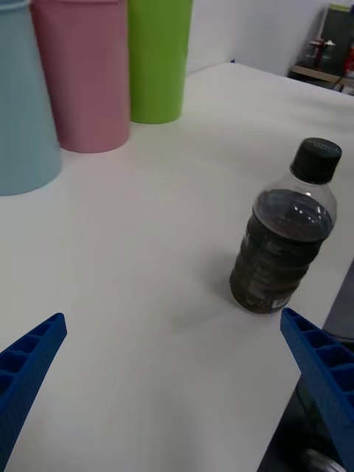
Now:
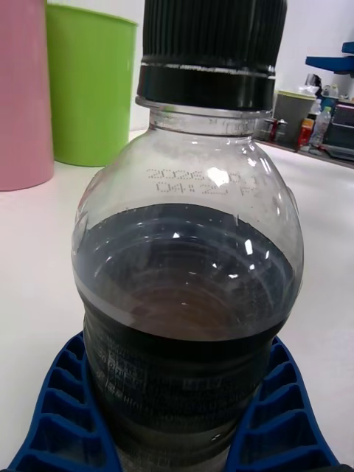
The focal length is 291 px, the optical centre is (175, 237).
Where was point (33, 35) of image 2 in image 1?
[124, 30]
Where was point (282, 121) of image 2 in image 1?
[329, 42]
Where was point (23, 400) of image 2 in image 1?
[166, 274]
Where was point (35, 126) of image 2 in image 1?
[123, 100]
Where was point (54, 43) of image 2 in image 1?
[131, 24]
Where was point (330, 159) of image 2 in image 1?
out of view
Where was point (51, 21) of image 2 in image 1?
[129, 6]
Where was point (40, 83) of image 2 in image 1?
[126, 66]
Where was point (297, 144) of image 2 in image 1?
[343, 69]
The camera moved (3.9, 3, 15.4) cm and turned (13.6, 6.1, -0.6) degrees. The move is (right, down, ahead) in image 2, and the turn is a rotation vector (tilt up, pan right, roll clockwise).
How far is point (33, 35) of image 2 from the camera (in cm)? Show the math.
In image 1: (124, 30)
Lens distortion: small
Corrected for the turn = (124, 30) rotated by (-13.6, -6.1, 0.6) degrees = (101, 117)
Shift in y = 117 - 35 = 82 px
Pixels from centre = 117 - 237 = -120 px
Depth = (focal length * move down - pixels from centre * move ahead) / shift = (291 * 3 - (-120) * 15.4) / 82 = (873 - (-1848)) / 82 = 2721 / 82 = 33.2 cm
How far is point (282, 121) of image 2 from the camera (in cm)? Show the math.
In image 1: (329, 42)
Lens distortion: small
Corrected for the turn = (329, 42) rotated by (-13.6, -6.1, 0.6) degrees = (278, 137)
Shift in y = 137 - 121 = 16 px
Pixels from centre = 137 - 237 = -100 px
Depth = (focal length * move down - pixels from centre * move ahead) / shift = (291 * 3 - (-100) * 15.4) / 16 = (873 - (-1540)) / 16 = 2413 / 16 = 150.8 cm
